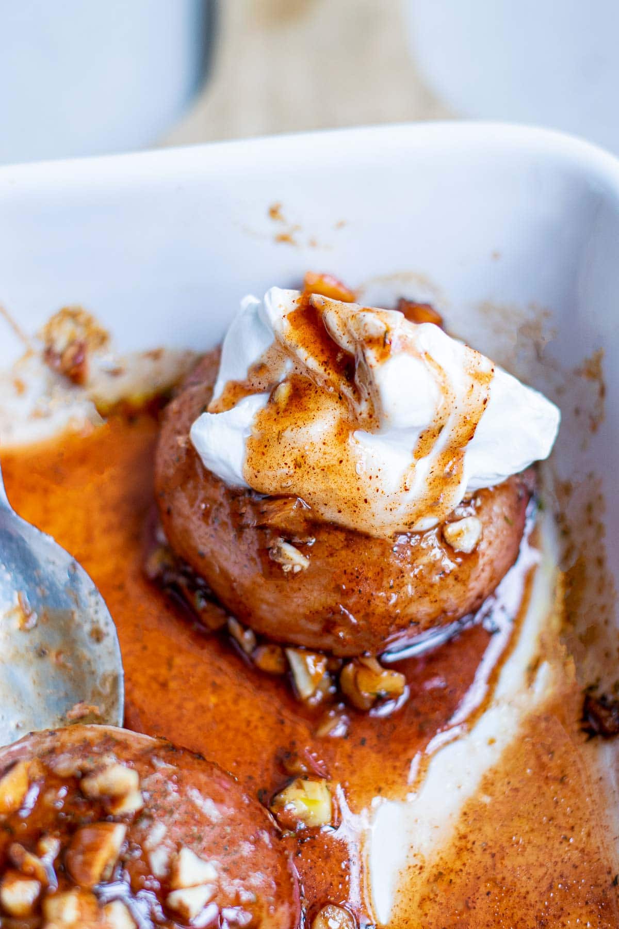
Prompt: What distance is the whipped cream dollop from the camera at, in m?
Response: 0.212 m

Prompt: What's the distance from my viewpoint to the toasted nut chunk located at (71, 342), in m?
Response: 0.256 m

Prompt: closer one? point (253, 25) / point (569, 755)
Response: point (569, 755)

